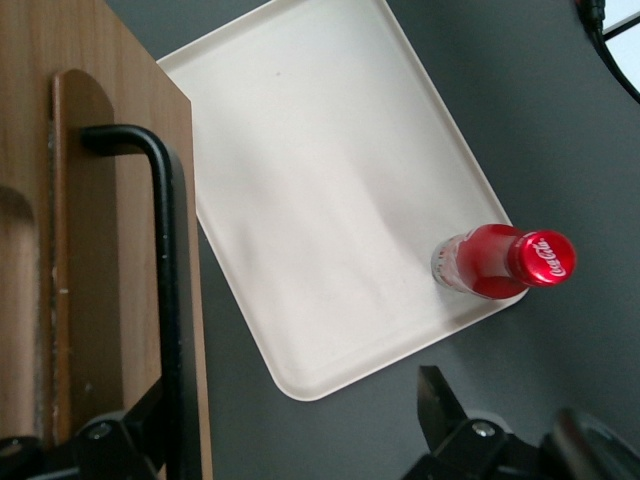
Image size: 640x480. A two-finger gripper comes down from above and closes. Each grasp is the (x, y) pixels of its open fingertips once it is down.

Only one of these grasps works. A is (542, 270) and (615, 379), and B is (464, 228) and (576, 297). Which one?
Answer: B

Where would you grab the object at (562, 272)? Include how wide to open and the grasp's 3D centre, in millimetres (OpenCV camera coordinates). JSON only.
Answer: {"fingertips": [[508, 198], [520, 321]], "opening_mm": 73, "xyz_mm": [111, 11, 225]}

